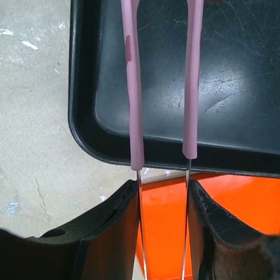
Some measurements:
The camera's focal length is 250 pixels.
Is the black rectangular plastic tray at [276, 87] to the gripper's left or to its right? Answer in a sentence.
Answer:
With the gripper as reference, the black rectangular plastic tray at [276, 87] sits to the right.
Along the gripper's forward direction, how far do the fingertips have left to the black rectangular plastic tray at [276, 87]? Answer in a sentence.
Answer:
The along-axis distance from the fingertips to the black rectangular plastic tray at [276, 87] works out to 102mm.
